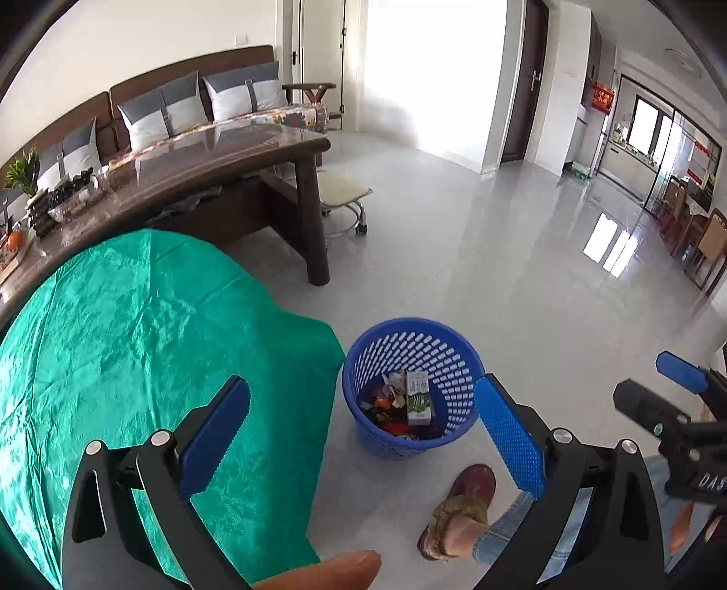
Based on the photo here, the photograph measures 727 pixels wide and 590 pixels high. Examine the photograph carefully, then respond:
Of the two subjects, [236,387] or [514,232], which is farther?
[514,232]

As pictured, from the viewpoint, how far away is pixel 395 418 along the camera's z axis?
0.586 meters

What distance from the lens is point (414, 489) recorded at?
53.2 cm

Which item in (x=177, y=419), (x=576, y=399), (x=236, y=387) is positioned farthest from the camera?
(x=576, y=399)

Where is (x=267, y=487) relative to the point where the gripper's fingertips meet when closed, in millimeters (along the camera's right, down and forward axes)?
(-66, 93, 24)

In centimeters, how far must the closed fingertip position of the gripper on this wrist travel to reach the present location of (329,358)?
18.4

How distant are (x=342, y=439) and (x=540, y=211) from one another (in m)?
1.873

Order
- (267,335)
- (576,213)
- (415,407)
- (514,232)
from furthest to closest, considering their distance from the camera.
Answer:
(576,213) → (514,232) → (415,407) → (267,335)

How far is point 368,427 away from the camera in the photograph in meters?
0.397

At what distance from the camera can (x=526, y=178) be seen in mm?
2054

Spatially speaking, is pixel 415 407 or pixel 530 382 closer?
pixel 415 407

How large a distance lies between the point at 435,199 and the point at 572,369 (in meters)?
1.140

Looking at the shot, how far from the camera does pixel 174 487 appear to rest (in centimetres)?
4.4

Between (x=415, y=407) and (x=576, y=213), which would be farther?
(x=576, y=213)

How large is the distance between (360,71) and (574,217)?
237.1 centimetres

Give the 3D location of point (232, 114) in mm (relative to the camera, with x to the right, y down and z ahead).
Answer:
(-885, -1288, 1417)

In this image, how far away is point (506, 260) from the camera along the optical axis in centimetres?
114.0

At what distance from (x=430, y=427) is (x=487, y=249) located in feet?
2.991

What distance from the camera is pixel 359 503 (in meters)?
0.509

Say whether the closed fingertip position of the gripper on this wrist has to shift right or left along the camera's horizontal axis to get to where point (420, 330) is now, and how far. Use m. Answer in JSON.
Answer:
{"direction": "right", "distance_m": 0.117}

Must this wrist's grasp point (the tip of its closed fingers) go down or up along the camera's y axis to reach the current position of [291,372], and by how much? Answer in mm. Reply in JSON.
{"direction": "down", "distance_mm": 25}

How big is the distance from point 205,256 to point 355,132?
2864 millimetres

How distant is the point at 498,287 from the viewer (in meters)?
1.009

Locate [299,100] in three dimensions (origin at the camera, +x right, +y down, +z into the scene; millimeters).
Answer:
(-499, -1604, 1721)

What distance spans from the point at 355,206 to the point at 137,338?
126.3 cm

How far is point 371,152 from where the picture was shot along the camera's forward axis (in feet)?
6.708

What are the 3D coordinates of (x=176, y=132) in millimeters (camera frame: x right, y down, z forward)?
(-1210, -1117, 1248)
